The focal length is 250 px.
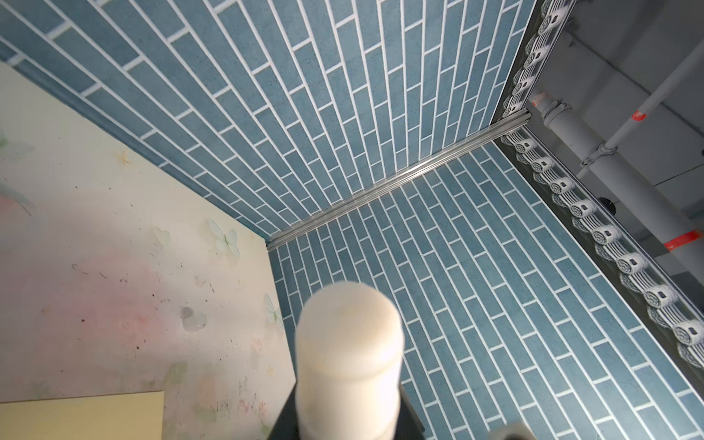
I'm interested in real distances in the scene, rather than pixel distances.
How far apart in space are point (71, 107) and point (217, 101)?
8.25 inches

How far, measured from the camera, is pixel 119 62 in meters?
0.370

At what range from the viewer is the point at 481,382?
2.000 feet

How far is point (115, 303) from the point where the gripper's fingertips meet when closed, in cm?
37.7

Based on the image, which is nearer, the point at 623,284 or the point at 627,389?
the point at 627,389

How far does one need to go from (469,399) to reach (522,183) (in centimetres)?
58.3

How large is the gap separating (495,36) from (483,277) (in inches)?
21.05

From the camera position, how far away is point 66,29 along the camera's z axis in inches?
12.84

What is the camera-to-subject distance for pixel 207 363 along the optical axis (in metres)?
0.423

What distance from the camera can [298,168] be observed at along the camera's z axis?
665 millimetres

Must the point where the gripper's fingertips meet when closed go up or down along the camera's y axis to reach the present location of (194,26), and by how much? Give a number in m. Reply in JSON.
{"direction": "up", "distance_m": 0.347}

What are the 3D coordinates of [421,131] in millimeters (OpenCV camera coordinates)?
(226, -292, 706)

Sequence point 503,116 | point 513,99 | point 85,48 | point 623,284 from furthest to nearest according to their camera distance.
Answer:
point 503,116
point 513,99
point 623,284
point 85,48

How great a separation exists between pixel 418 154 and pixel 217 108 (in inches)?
22.84

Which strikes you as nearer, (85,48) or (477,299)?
(85,48)

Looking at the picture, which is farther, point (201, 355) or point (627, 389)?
point (627, 389)

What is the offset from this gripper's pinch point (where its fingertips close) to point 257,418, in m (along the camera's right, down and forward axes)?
(-0.165, 0.274, 0.388)

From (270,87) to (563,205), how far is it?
0.806m

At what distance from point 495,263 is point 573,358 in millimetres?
252

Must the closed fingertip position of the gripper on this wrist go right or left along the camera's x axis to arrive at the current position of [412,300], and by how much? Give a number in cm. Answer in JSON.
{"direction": "right", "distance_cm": 20.2}

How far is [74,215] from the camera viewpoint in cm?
31.9

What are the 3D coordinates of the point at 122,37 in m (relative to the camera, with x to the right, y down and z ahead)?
(-0.310, -0.270, 0.349)

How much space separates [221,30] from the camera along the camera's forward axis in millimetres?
378

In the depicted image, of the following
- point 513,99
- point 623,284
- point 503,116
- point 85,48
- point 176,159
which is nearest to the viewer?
point 85,48

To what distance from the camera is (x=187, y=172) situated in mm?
562

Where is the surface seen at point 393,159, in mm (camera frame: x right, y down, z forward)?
(158, -235, 766)

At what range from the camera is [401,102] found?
60.1 centimetres
